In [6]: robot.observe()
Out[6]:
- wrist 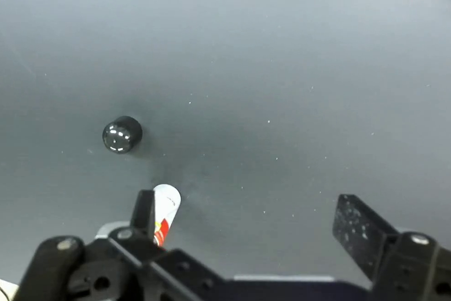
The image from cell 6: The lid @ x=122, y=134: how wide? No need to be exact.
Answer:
64 mm
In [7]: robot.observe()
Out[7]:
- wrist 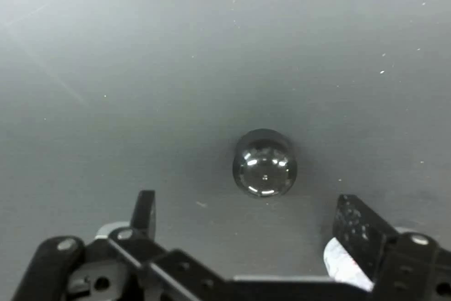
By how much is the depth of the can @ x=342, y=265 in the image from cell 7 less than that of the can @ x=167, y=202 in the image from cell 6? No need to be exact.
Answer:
233 mm
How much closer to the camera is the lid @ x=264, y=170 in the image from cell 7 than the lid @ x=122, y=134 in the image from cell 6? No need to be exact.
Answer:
239 mm
